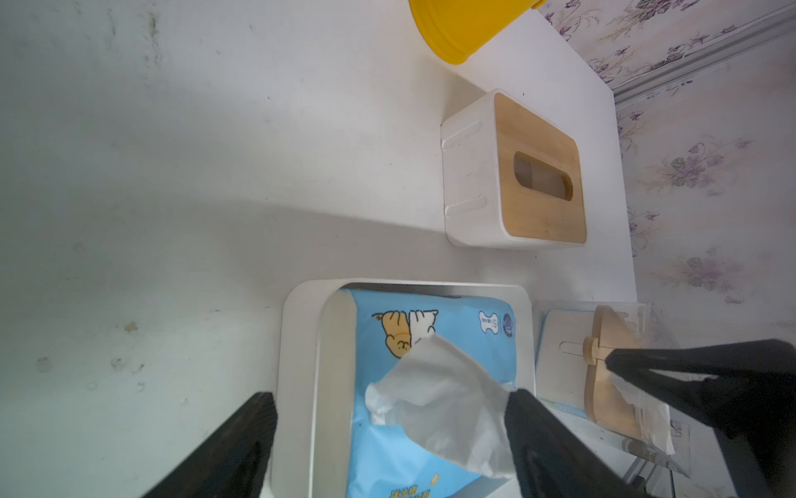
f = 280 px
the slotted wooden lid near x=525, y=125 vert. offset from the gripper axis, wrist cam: 65 millimeters up.
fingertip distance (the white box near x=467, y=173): 193 millimeters.
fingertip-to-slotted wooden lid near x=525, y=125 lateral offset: 121 millimeters to the right.
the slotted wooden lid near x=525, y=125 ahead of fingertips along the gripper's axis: 211 millimeters.
